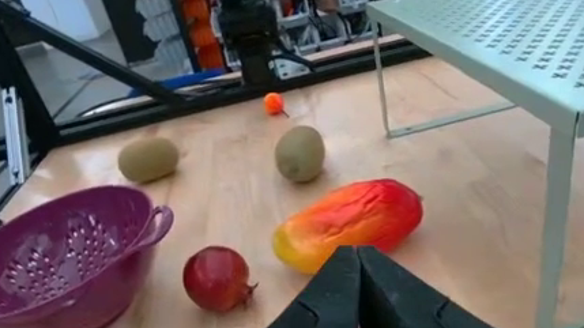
Is the fruit at pixel (368,214) at a distance of less than 50 cm from the tips of the gripper fingers? Return a boolean. true
